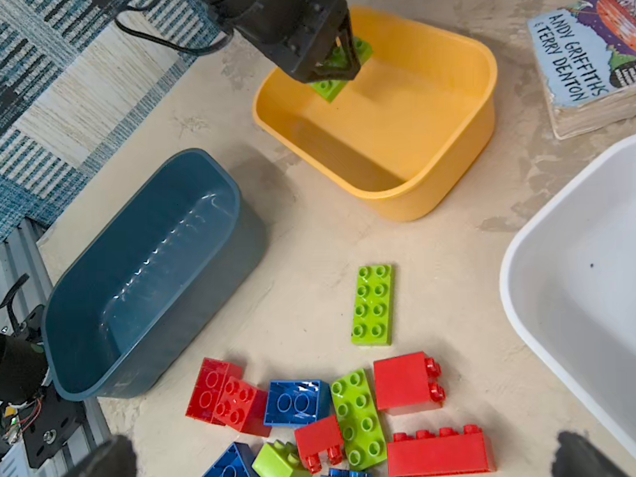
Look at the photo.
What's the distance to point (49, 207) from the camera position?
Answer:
It's 0.774 m away.
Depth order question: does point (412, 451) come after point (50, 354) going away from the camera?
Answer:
no
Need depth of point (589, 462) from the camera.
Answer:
It's about 0.082 m away.
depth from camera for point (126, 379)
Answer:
0.421 m, roughly.
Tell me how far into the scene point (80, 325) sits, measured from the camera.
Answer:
The camera is 0.508 m from point (80, 325).
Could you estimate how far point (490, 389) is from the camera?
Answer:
It's roughly 0.307 m from the lens.
